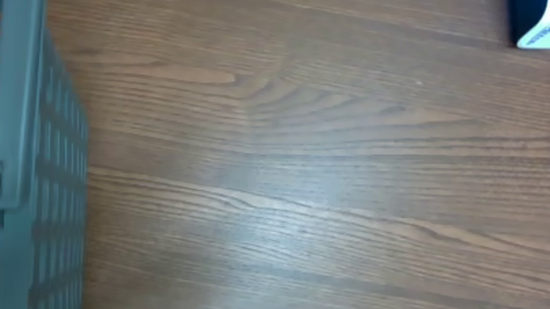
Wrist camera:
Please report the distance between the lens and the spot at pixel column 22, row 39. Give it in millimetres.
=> 169
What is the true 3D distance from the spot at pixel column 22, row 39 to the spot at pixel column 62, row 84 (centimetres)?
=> 13.1
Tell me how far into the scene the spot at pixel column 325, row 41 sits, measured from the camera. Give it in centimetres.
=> 49.7
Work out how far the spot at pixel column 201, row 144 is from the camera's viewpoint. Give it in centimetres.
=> 45.6
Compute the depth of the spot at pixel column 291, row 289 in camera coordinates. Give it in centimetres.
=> 44.9
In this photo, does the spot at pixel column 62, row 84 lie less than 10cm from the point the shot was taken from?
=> nope
